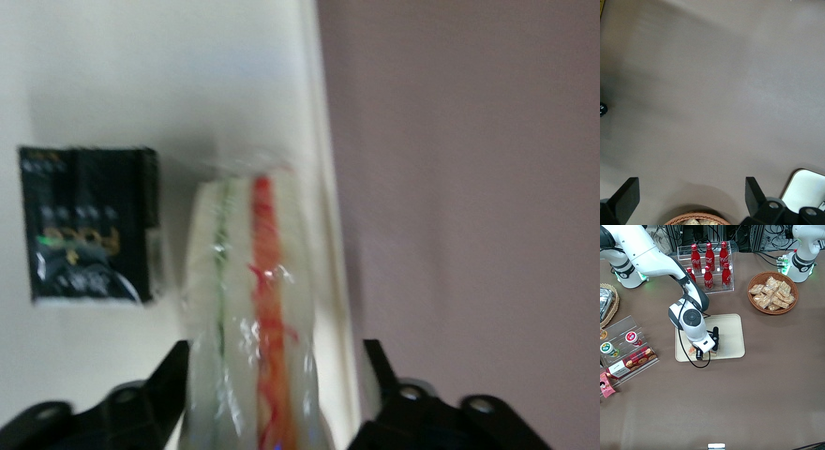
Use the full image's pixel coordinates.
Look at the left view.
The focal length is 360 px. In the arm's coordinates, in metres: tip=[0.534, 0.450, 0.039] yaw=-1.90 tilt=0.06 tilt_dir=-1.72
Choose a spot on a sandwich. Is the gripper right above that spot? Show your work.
Sandwich: at (251, 309)
Going straight down, the gripper lands at: (281, 349)
Error right in the picture: about -0.009 m
Error up in the picture: about 0.027 m
Picture right, in the arm's axes = (cos(yaw), sin(yaw)) = (cos(-1.90), sin(-1.90)) = (-0.323, -0.946)
Picture up, in the arm's axes = (-sin(yaw), cos(yaw)) = (0.946, -0.323)
Move = error right * picture right + error up * picture up = -0.009 * (-0.323, -0.946) + 0.027 * (0.946, -0.323) = (0.028, 0.000) m
New position = tip + move = (0.534, 0.450) + (0.028, 0.000) = (0.562, 0.450) m
Length of the move = sqrt(0.028^2 + 0.000^2) = 0.028 m
Lined up (within 0.02 m)? 0.028 >= 0.02, so no
